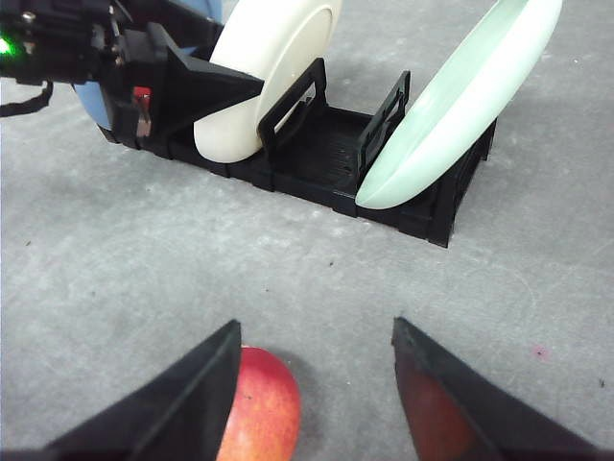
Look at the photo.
**What's the distance from my viewpoint to the pomegranate located at 264,407, in centimeters? Digits only.**
22.8

**distance from the pomegranate located at 264,407 to the spot at pixel 280,89, in centimeters? Digits only.**
25.5

**Does the gap between the lens and the spot at pixel 119,289 exceed 20cm? Answer yes or no.**
Yes.

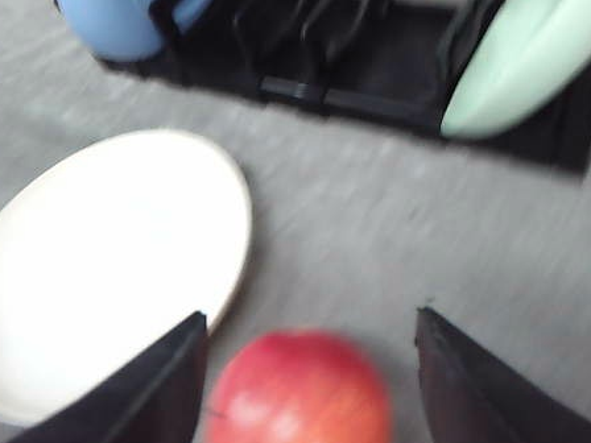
**What's the distance from my viewpoint to the spot at pixel 231,338, in centimeters? Digits only.**
32.9

**distance from the desk located at 405,228 to the pomegranate located at 298,421, in centimeters? Digits only.**
14.7

**Does the gap between the lens and the spot at pixel 182,50 exceed 61cm? Answer yes or no.**
No.

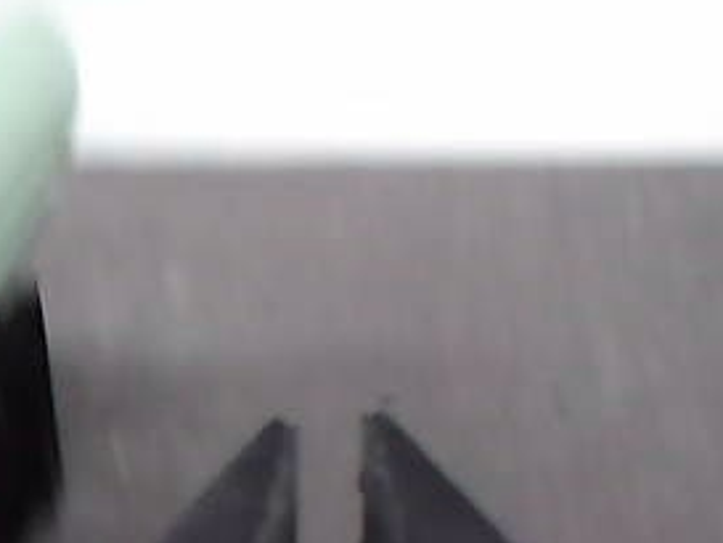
**What's the distance from my viewpoint to the spot at pixel 221,136, in centimeters? Digits only.**
74.9

**distance from the spot at pixel 258,496 to the spot at pixel 613,112, in centimeters? Digits only.**
66.4

**Does the gap between the lens and the spot at pixel 459,435 exceed 31cm? Answer yes or no.**
Yes.

